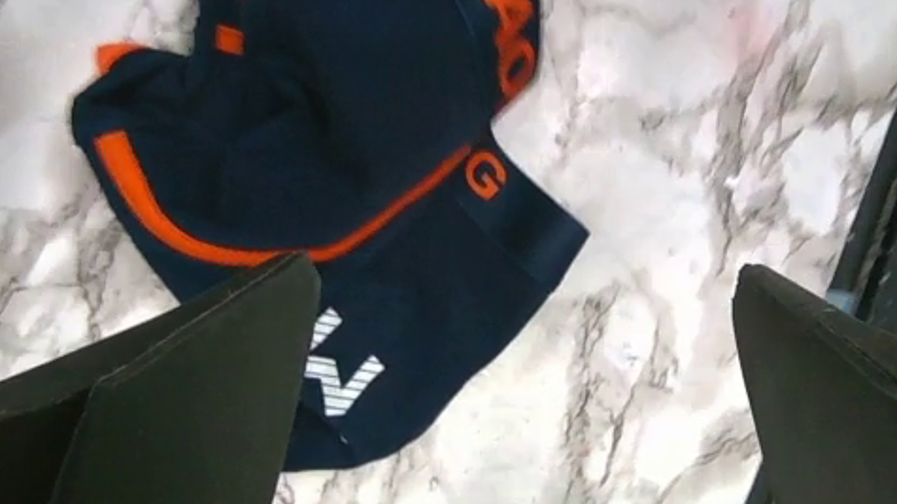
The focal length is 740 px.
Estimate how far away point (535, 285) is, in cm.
31.7
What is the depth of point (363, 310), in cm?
29.5
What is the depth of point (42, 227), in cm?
27.1
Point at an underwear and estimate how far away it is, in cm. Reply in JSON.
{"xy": [365, 40], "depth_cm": 22.2}
